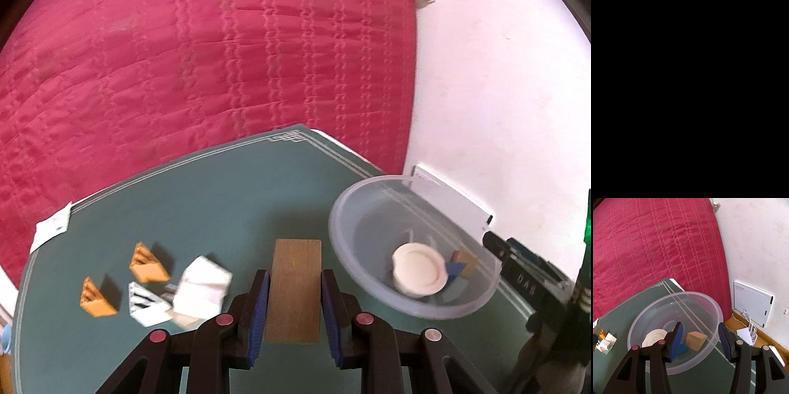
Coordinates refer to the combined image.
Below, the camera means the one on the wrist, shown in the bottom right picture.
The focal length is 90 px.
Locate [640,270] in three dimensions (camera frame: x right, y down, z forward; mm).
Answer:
(-324, -163, 519)

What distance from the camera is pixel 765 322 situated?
568 mm

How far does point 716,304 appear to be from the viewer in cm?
18.8

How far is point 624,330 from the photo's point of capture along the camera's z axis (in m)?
0.25

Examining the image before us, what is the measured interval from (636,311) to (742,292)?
79.7cm

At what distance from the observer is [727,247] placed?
26.25 inches

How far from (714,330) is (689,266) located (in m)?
0.54

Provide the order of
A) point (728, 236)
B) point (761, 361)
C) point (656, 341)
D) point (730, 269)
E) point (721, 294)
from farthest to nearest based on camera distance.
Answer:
point (721, 294), point (730, 269), point (728, 236), point (656, 341), point (761, 361)

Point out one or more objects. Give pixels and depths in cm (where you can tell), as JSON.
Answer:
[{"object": "clear plastic bowl", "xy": [654, 315]}, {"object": "white charger", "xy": [607, 346]}, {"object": "tan wooden wedge", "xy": [696, 340], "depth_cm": 14.9}, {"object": "white round lid", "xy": [654, 337], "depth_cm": 17.0}]

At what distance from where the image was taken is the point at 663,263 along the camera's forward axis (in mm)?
564

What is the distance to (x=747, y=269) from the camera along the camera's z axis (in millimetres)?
596

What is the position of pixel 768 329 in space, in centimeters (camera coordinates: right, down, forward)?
(67.6, 28.5, 56.3)

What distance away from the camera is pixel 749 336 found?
0.72 meters

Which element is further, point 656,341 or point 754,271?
point 754,271

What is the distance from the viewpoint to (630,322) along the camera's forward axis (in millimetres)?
282

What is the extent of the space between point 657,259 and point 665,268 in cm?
8.8

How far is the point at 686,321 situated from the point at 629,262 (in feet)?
1.74

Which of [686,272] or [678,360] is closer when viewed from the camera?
[678,360]
